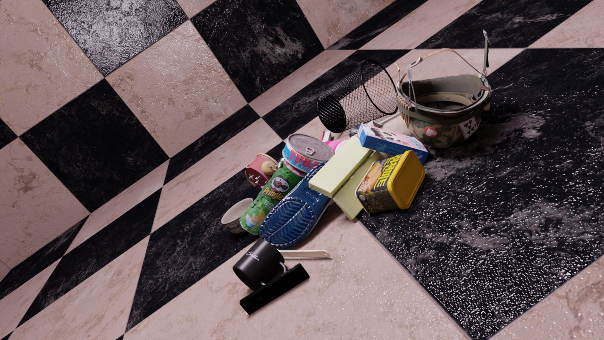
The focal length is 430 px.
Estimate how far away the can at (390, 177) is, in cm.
93.4
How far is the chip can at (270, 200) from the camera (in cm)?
114.0
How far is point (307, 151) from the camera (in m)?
1.095
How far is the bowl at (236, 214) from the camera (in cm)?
126.1
